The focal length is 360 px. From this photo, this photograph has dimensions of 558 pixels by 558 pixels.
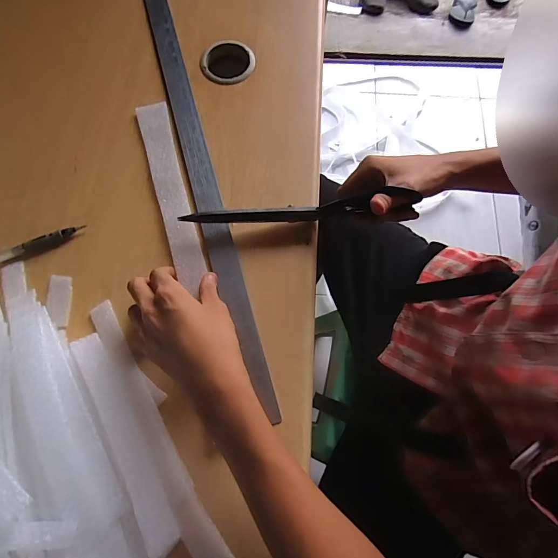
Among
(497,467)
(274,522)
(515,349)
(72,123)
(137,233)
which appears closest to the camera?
(274,522)

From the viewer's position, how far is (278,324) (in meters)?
0.36

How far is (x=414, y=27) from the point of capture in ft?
4.69

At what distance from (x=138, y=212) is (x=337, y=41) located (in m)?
1.38

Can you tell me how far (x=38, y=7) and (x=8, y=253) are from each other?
1.132 feet

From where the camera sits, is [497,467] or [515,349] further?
[497,467]

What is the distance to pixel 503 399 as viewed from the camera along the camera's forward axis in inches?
10.64

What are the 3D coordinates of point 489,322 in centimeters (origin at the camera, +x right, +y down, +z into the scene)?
(19.5, 4.1, 33.0)

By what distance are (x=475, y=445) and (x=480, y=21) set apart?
5.775ft

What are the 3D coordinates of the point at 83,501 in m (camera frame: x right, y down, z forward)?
(-0.154, 0.176, 0.282)

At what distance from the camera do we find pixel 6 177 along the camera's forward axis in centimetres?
40.8

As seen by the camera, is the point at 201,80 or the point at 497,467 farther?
the point at 201,80

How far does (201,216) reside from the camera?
0.37 metres

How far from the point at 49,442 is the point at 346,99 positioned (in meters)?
1.38

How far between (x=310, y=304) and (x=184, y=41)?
378 mm

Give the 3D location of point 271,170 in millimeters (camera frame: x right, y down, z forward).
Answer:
(-9, -126, 413)

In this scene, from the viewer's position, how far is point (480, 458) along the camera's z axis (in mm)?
328

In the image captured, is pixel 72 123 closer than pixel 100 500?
No

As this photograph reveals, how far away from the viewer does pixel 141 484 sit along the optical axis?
302 millimetres

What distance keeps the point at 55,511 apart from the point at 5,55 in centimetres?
52.9

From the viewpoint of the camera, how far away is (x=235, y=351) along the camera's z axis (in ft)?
0.93

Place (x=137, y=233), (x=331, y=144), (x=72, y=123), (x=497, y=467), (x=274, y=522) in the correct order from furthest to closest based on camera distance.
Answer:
(x=331, y=144), (x=72, y=123), (x=137, y=233), (x=497, y=467), (x=274, y=522)

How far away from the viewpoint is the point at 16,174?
409mm
